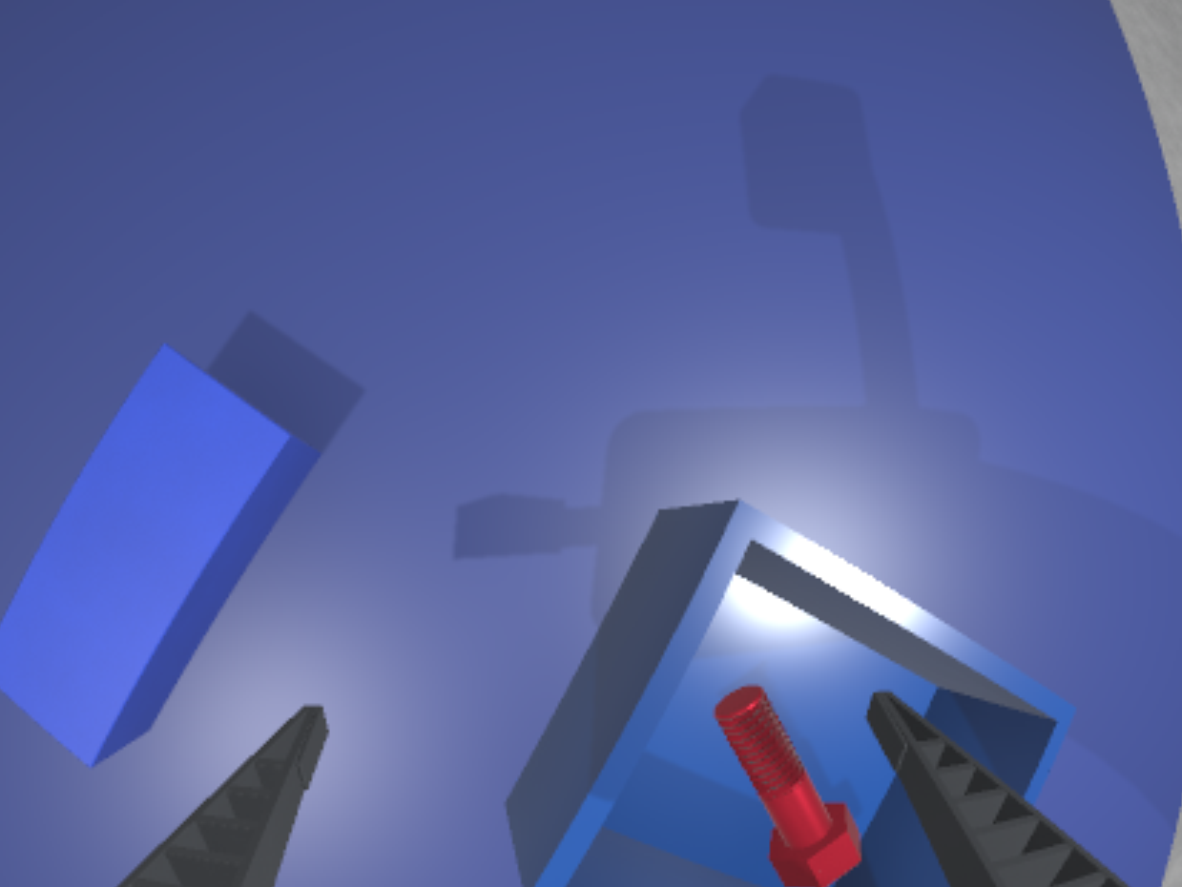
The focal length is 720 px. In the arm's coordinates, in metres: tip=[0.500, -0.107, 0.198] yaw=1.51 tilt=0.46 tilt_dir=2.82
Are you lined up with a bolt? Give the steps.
Bolt: pixel (788, 796)
Going straight down, the gripper lands at: (533, 634)
Gap right in the picture ≈ 0.086 m
Gap up in the picture ≈ -0.059 m
Picture right, in the arm's axes = (cos(yaw), sin(yaw)) = (cos(1.51), sin(1.51)) = (0.061, 0.998)
Picture up, in the arm's axes = (-sin(yaw), cos(yaw)) = (-0.998, 0.061)
Move = gap right × picture right + gap up × picture up = 0.086 × (0.061, 0.998) + (-0.059) × (-0.998, 0.061) = (0.064, 0.082) m
Goal = tip + move = (0.500, -0.107) + (0.064, 0.082) = (0.564, -0.025) m
Distance to move = √(0.064² + 0.082²) = 0.104 m
Lined up (within 0.02 m)? 0.104 ≥ 0.02, so no
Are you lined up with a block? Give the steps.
Block: pixel (144, 556)
Going straight down, the gripper lands at: (533, 634)
Gap right in the picture ≈ -0.117 m
Gap up in the picture ≈ 0.029 m
Picture right, in the arm's axes = (cos(yaw), sin(yaw)) = (cos(1.51), sin(1.51)) = (0.061, 0.998)
Picture up, in the arm's axes = (-sin(yaw), cos(yaw)) = (-0.998, 0.061)
Move = gap right × picture right + gap up × picture up = -0.117 × (0.061, 0.998) + 0.029 × (-0.998, 0.061) = (-0.036, -0.115) m
Goal = tip + move = (0.500, -0.107) + (-0.036, -0.115) = (0.464, -0.222) m
Distance to move = √((-0.036)² + (-0.115)²) = 0.121 m
Lined up (within 0.02 m)? 0.121 ≥ 0.02, so no
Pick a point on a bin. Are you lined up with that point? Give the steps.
Bin: pixel (696, 794)
Going straight down, the gripper lands at: (533, 634)
Gap right in the picture ≈ 0.060 m
Gap up in the picture ≈ -0.063 m
Picture right, in the arm's axes = (cos(yaw), sin(yaw)) = (cos(1.51), sin(1.51)) = (0.061, 0.998)
Picture up, in the arm's axes = (-sin(yaw), cos(yaw)) = (-0.998, 0.061)
Move = gap right × picture right + gap up × picture up = 0.060 × (0.061, 0.998) + (-0.063) × (-0.998, 0.061) = (0.067, 0.056) m
Goal = tip + move = (0.500, -0.107) + (0.067, 0.056) = (0.567, -0.051) m
Distance to move = √(0.067² + 0.056²) = 0.087 m
Lined up (within 0.02 m)? 0.087 ≥ 0.02, so no
